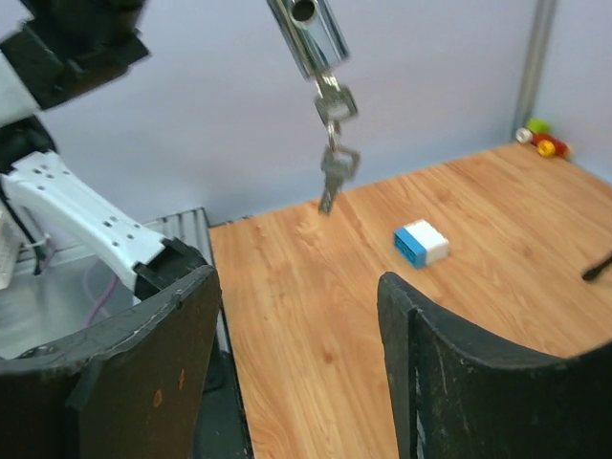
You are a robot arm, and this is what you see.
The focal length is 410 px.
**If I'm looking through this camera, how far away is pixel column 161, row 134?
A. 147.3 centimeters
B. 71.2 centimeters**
B

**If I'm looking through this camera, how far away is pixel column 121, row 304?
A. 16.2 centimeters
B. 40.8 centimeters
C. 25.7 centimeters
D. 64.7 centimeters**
D

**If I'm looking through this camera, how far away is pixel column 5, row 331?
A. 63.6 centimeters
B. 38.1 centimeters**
A

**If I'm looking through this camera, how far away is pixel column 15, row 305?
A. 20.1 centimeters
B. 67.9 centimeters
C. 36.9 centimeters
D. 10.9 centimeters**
B

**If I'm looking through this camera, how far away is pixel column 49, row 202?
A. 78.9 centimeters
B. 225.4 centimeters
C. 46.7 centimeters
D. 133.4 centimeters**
C

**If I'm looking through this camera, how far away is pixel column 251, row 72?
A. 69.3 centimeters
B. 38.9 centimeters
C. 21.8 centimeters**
A

